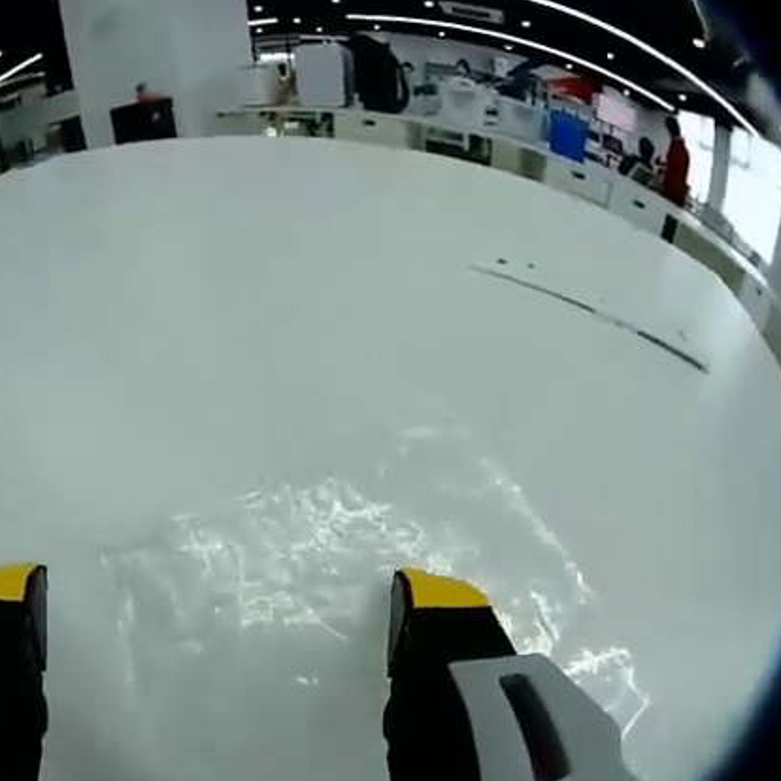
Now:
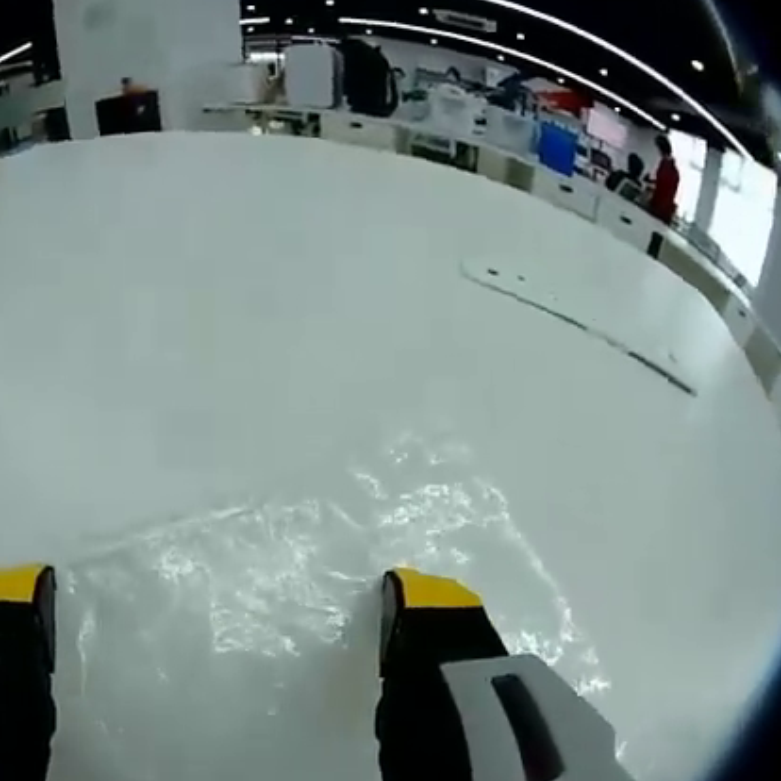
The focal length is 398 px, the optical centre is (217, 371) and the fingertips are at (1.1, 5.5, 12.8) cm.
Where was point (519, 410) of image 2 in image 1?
[530, 398]
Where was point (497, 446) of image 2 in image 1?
[507, 435]
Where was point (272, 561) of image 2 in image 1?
[285, 556]
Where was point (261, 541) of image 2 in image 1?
[275, 537]
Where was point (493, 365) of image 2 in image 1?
[503, 354]
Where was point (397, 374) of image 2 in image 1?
[410, 368]
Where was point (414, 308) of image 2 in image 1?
[427, 302]
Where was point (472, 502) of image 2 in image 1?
[483, 491]
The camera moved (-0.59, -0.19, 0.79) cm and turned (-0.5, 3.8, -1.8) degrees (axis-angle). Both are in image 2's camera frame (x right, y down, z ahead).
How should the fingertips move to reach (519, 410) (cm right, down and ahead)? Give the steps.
Same point in image 1: (530, 398)
Lens distortion: too large to triangulate
Depth by eye ≈ 17.9 cm
Right of the camera ≈ 17.3 cm
Down from the camera ≈ 2.2 cm
From the fingertips = (right, down, depth) - fingertips = (17.3, 2.2, 17.9) - (1.1, 5.5, 12.8) = (16.2, -3.3, 5.1) cm
Is that point where the fingertips would close? no
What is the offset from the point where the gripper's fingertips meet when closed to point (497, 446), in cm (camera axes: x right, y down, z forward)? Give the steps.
Same point in image 1: (507, 435)
Lens distortion: too large to triangulate
Depth by eye ≈ 16.4 cm
Right of the camera ≈ 14.3 cm
Down from the camera ≈ 3.8 cm
From the fingertips = (right, down, depth) - fingertips = (14.3, 3.8, 16.4) - (1.1, 5.5, 12.8) = (13.2, -1.7, 3.6) cm
Is that point where the fingertips would close? no
